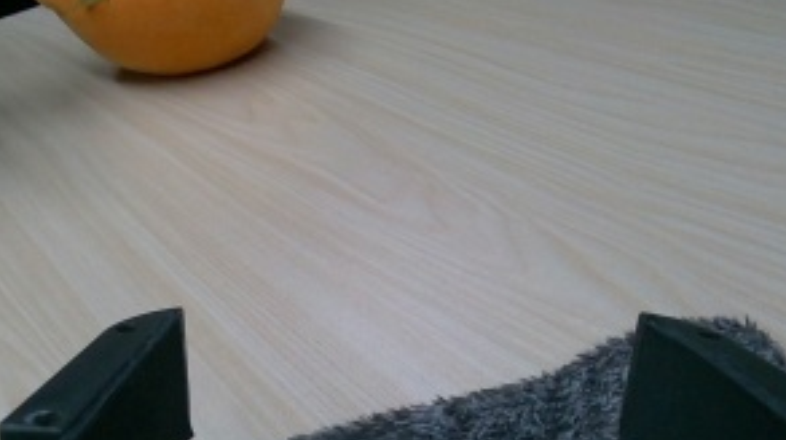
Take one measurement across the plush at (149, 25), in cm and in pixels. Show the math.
True size ~ 12.1 cm
Edge pixels: (68, 25), (272, 25)
Apparent size = 272 - 68 = 204 px
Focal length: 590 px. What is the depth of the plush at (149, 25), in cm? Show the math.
Distance from the camera = focal length * true size / apparent size = 590 * 12.1 / 204 = 35.0 cm
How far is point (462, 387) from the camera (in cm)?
18.2
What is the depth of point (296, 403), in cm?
18.4
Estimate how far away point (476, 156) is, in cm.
27.4
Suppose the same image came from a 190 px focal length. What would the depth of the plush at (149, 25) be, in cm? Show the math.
Distance from the camera = focal length * true size / apparent size = 190 * 12.1 / 204 = 11.3 cm
